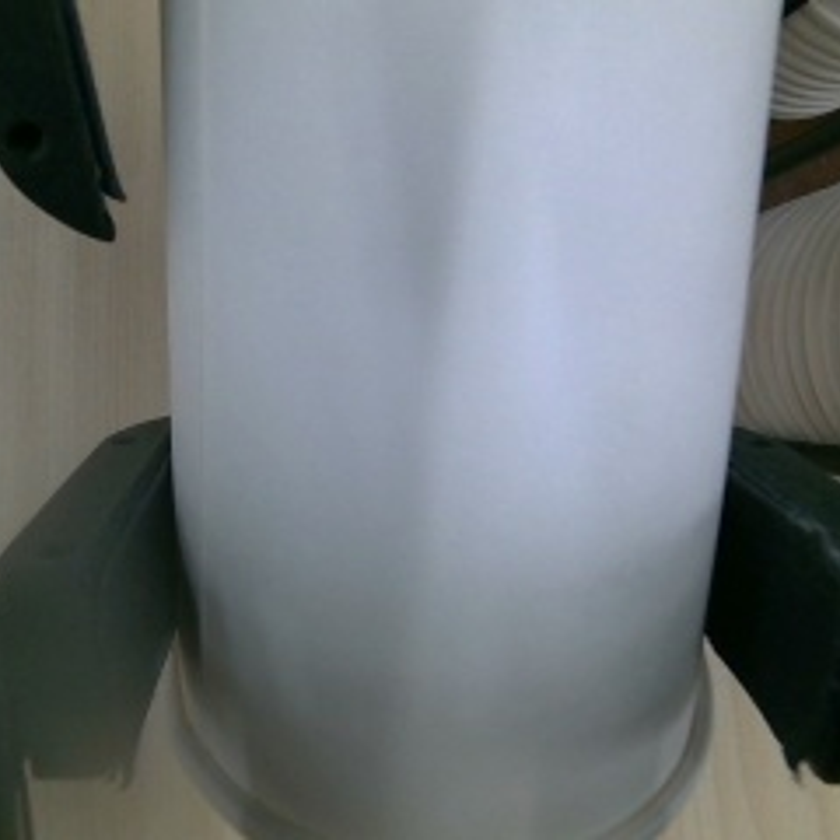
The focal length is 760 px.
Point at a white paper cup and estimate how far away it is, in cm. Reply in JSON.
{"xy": [463, 166], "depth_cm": 5.7}
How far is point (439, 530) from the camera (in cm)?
6.5
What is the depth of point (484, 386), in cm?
6.2
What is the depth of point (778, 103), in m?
0.211
